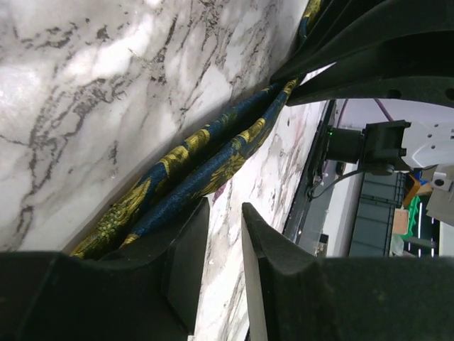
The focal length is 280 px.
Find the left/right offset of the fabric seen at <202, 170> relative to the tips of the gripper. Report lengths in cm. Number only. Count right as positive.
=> -0.6
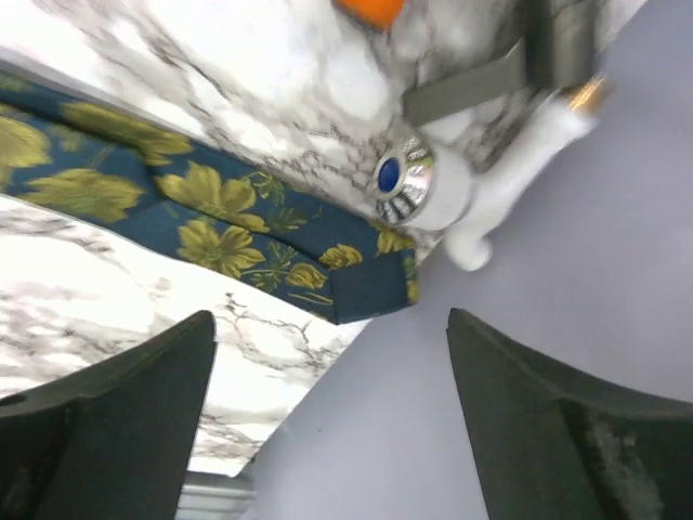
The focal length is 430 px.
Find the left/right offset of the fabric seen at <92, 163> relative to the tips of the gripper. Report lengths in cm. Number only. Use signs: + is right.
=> -9.8
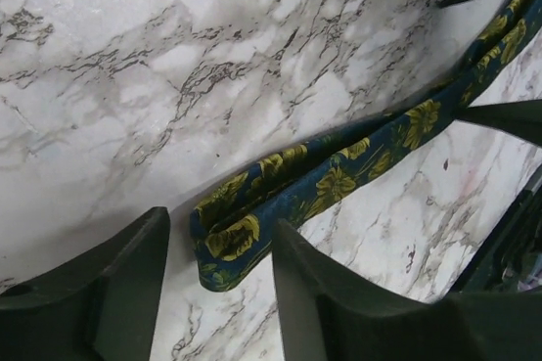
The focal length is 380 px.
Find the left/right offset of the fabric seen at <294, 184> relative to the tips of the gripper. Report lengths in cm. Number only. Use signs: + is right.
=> 3.7
